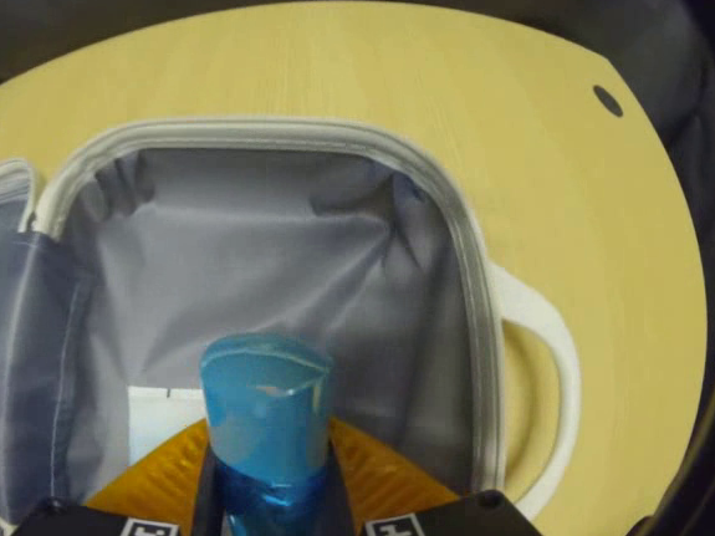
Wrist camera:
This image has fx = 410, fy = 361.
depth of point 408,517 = 7.6 cm
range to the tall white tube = not in this picture
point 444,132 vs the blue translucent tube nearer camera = the blue translucent tube
